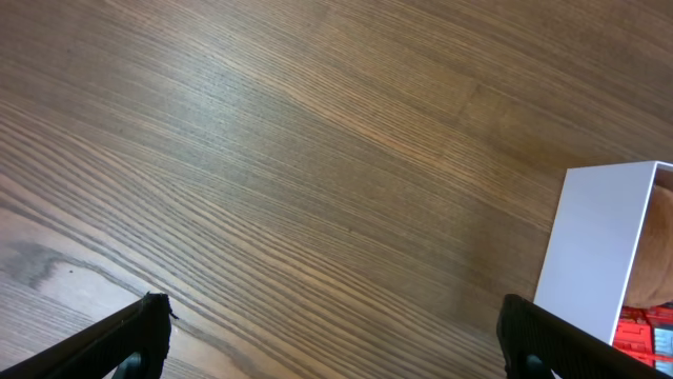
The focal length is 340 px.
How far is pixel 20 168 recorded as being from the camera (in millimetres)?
326

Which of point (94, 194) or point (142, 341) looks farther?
point (94, 194)

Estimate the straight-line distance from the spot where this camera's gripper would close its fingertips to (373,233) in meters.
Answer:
0.24

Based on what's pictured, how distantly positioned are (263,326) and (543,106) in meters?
0.35

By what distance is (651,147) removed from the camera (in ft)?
1.12

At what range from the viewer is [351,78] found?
1.103 feet

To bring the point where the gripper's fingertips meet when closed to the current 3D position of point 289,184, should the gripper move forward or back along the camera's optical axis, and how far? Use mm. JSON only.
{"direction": "forward", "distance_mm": 237}

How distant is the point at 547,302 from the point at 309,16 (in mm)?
352

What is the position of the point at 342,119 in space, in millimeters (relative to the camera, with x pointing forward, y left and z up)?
(335, -5, 69)

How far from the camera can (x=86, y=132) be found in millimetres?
328

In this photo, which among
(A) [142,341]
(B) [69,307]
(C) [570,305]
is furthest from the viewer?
(B) [69,307]

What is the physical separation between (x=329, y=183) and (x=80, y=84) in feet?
0.86

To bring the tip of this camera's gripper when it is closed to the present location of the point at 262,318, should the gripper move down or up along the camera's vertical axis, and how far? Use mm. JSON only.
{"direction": "down", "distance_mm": 90}

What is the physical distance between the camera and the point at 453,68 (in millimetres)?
339

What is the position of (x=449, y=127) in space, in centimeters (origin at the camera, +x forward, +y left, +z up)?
(33.8, -11.2, 6.2)

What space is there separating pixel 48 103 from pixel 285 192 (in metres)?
0.25

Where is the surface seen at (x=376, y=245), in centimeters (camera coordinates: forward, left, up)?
(33.3, -3.9, -5.4)

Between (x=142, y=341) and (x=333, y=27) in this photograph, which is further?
(x=333, y=27)

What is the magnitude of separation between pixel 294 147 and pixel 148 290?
19.6 cm

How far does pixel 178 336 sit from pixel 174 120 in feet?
0.68

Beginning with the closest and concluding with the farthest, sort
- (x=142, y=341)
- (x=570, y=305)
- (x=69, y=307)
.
(x=142, y=341) < (x=570, y=305) < (x=69, y=307)

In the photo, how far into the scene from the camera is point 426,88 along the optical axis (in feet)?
1.11

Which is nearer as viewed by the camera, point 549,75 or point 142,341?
point 142,341

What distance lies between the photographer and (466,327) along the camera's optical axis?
1.091ft

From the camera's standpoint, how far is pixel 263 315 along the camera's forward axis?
328mm

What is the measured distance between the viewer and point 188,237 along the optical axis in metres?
0.33

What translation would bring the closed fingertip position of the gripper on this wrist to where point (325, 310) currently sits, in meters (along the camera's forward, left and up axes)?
(0.235, 0.010, -0.082)
